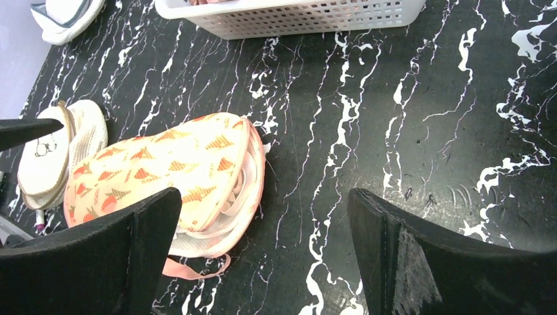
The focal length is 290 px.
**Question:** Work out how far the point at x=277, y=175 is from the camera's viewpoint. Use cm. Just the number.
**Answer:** 35.2

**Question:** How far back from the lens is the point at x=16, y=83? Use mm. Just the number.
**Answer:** 628

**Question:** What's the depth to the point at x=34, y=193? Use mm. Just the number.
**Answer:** 471

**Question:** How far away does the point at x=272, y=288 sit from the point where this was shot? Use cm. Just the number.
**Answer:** 32.0

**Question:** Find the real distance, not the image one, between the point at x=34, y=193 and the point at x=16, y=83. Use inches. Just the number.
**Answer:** 12.9

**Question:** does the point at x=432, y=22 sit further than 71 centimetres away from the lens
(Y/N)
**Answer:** N

